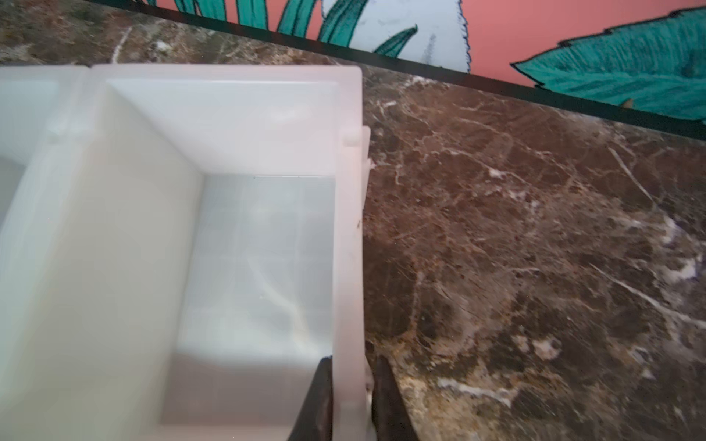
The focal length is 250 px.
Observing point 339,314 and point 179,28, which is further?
point 179,28

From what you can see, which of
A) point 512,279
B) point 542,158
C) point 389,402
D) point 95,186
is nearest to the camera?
point 389,402

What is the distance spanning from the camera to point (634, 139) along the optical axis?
7.31 inches

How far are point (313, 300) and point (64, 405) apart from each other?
10.6 cm

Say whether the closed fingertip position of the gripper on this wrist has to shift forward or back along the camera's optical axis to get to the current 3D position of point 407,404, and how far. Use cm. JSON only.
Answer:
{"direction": "forward", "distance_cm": 4.6}

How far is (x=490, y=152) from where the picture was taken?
0.605 feet

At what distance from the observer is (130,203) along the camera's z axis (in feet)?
0.393

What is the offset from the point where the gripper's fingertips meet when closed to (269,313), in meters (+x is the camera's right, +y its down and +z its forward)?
(-0.048, -0.002, 0.055)

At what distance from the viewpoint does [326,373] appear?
0.078 metres

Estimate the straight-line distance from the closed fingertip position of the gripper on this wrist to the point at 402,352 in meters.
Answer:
0.066

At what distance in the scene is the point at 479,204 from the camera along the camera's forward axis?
0.569ft

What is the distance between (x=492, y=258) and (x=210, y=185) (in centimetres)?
19.5

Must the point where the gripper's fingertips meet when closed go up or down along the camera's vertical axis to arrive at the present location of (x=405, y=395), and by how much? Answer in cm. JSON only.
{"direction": "down", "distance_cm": 4.0}

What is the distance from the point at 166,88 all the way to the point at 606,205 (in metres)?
0.272

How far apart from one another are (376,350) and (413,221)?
81 mm

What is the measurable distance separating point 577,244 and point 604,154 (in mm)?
73

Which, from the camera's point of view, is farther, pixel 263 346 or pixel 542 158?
pixel 542 158

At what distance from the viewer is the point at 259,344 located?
14.5 centimetres

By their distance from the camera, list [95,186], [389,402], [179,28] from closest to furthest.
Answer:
[389,402] → [95,186] → [179,28]

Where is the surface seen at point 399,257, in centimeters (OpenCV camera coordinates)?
(3.3, 1.8, 16.4)

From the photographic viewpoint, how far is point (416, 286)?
0.522 ft

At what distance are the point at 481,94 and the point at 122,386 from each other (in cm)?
28.6

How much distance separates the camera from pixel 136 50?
0.706 feet

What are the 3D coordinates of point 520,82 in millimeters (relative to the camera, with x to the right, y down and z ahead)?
(156, -125, 227)

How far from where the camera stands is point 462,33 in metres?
0.206

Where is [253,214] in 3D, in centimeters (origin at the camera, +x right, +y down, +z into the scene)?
(-6.4, -0.8, 16.4)

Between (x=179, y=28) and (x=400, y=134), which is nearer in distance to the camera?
(x=400, y=134)
